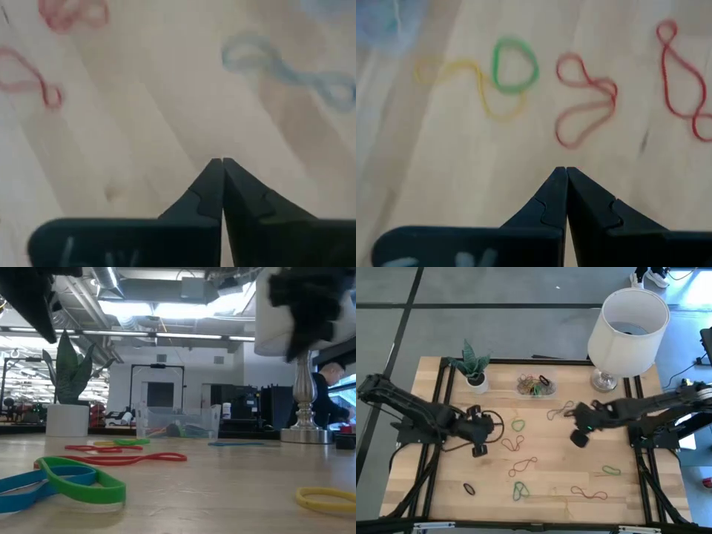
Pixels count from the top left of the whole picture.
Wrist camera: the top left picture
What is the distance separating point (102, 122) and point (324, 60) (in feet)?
0.80

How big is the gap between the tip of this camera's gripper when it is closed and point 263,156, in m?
0.14

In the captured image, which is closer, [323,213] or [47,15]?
[323,213]

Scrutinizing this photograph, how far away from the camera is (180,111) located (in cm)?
25.5

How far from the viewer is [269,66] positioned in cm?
24.8

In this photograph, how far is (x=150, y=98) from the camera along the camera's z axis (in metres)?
0.26

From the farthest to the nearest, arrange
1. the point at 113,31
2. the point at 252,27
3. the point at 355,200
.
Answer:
the point at 113,31 > the point at 252,27 > the point at 355,200

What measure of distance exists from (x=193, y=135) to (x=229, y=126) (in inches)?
1.53

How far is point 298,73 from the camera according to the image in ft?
0.79

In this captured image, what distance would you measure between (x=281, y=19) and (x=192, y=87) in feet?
0.40

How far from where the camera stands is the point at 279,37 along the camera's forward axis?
0.25 meters

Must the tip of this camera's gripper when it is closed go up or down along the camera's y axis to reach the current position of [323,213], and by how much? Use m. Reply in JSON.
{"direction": "down", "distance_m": 0.059}

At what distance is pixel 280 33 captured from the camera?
0.25 m

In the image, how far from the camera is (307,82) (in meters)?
0.24

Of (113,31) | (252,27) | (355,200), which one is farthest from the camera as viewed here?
(113,31)

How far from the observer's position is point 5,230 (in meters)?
0.27

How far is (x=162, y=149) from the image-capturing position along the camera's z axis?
25.3 centimetres

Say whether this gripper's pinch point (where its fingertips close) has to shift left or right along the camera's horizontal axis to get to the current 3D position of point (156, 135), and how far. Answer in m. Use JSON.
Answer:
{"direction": "left", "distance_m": 0.041}

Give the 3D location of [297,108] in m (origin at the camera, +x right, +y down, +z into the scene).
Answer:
(0.123, -0.026, 0.238)

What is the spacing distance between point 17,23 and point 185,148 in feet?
0.82

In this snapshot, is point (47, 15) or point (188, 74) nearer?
point (188, 74)

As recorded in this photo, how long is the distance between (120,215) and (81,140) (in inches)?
3.54

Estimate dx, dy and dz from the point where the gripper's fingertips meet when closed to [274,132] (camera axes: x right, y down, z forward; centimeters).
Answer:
(7.9, -2.0, 13.0)

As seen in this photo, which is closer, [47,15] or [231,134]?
[231,134]

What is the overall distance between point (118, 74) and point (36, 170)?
136 millimetres

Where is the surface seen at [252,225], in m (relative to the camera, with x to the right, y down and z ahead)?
(0.020, 0.024, 0.062)

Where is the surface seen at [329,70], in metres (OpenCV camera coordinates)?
(0.158, -0.065, 0.238)
